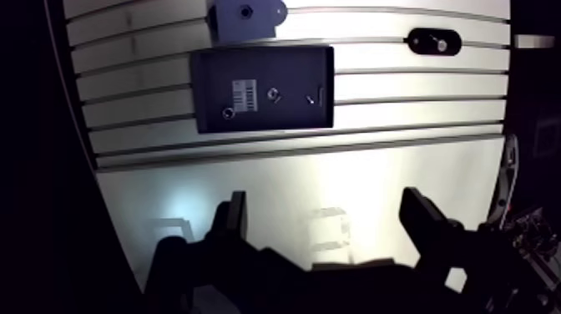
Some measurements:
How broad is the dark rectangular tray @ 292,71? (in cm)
12.9 cm, roughly.
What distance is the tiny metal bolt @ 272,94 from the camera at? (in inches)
Somewhere near 19.2 in.
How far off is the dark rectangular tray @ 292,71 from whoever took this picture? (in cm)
The depth is 47.3 cm.
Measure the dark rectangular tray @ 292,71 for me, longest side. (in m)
0.211 m.
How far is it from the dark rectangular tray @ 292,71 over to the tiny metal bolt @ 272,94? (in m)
About 0.048 m apart.
